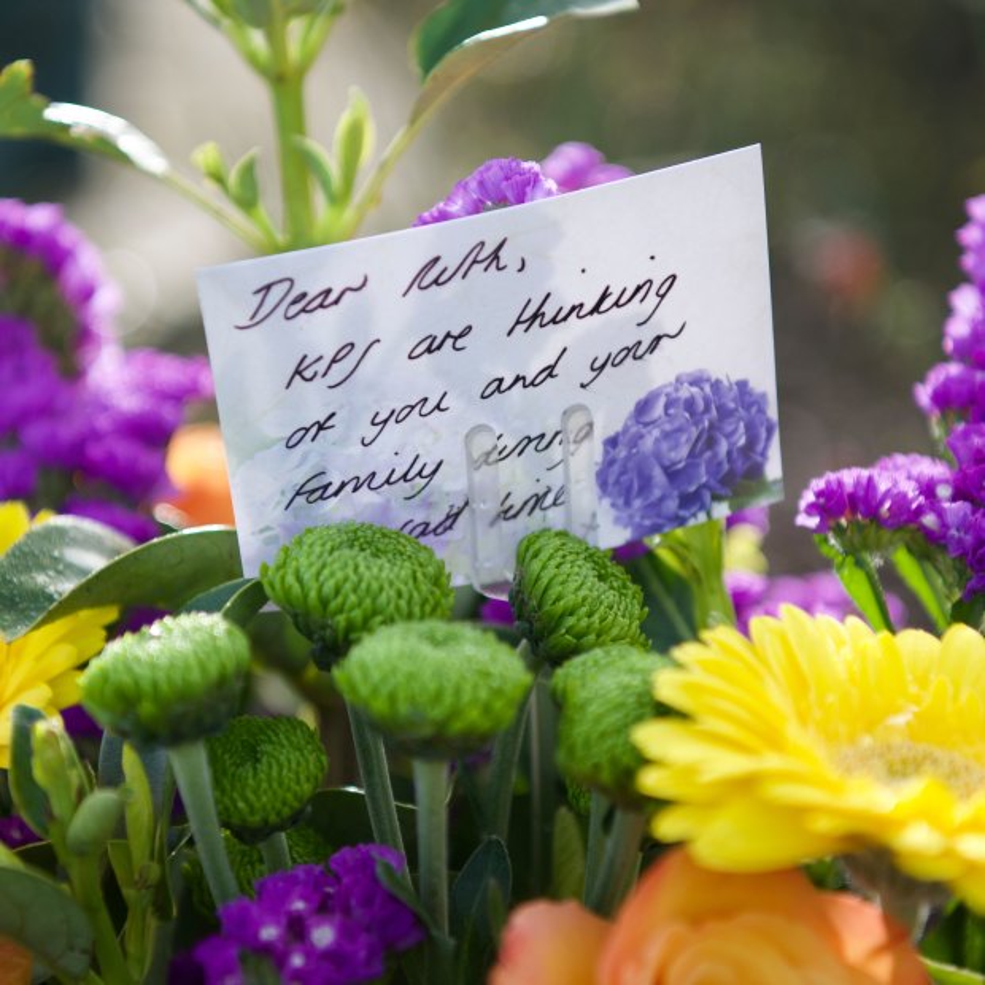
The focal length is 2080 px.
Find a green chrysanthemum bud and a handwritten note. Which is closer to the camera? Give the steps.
Green chrysanthemum bud: at (434, 685), depth ≈ 32.0 cm
Handwritten note: at (509, 372), depth ≈ 39.8 cm
Depths: 32.0 < 39.8
Answer: green chrysanthemum bud
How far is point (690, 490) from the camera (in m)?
0.407
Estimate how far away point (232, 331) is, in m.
0.383
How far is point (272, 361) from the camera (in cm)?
38.6
